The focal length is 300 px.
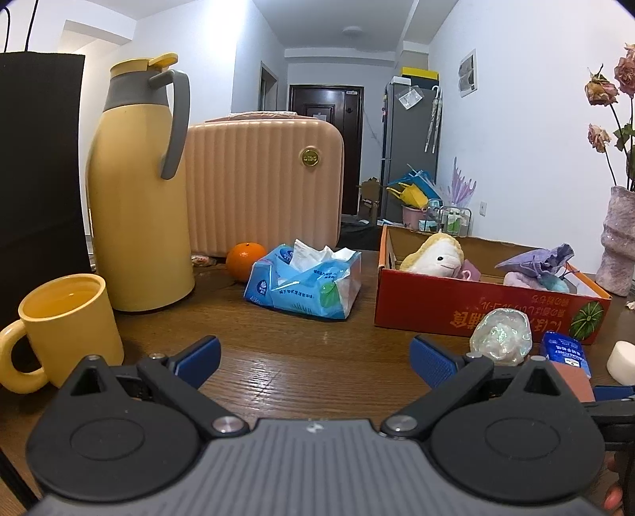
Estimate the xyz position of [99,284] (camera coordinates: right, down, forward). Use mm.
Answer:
(-200, 18, 220)

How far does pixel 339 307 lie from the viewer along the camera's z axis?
328mm

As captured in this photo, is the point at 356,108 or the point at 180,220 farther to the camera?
the point at 356,108

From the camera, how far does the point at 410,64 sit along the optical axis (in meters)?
2.92

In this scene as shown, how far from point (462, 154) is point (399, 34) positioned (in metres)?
2.20

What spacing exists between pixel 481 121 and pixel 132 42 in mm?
3517

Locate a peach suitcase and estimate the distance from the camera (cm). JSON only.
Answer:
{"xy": [262, 187], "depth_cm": 43.6}

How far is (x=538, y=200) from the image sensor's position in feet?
3.46

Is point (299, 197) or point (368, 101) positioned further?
point (368, 101)

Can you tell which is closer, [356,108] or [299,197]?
[299,197]

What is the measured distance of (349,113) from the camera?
13.560 ft

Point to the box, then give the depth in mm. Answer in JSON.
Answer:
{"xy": [457, 310], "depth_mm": 293}

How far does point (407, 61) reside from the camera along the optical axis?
292.5 centimetres

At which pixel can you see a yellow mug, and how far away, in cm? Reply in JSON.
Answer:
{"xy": [68, 318], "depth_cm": 16.6}

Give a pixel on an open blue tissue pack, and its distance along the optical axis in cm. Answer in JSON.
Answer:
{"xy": [306, 286], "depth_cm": 33.6}

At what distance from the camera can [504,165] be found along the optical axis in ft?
4.50

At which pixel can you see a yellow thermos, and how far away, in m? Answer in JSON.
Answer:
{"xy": [139, 199], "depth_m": 0.278}

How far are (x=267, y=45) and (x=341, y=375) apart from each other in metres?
3.96

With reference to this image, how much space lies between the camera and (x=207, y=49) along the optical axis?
212.2 cm

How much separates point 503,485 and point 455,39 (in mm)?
2953

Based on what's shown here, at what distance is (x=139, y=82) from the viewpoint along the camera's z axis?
0.25 metres

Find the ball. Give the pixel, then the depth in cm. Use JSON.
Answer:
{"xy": [501, 337], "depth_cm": 22.1}

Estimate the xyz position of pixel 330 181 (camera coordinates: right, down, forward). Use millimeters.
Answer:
(21, -124, 430)
